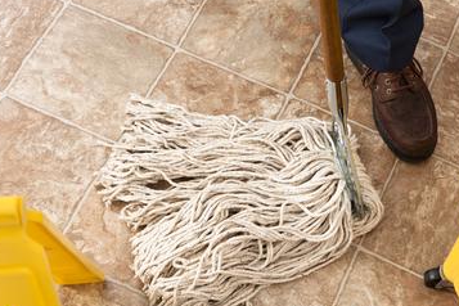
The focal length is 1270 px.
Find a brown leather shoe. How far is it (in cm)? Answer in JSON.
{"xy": [403, 109], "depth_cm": 228.8}
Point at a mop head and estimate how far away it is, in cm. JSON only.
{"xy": [228, 207], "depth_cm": 217.7}
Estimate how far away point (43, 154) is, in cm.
227.6
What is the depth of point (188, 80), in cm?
235.5
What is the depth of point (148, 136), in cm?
225.8
